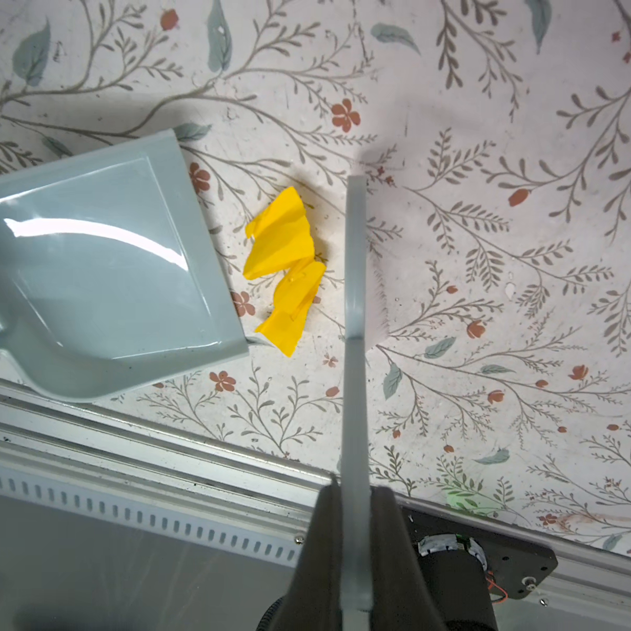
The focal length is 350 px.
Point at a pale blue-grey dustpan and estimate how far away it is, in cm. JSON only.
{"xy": [72, 248], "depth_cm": 19.4}
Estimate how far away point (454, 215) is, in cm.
20.0
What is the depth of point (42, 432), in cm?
28.4
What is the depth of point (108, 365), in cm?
22.8
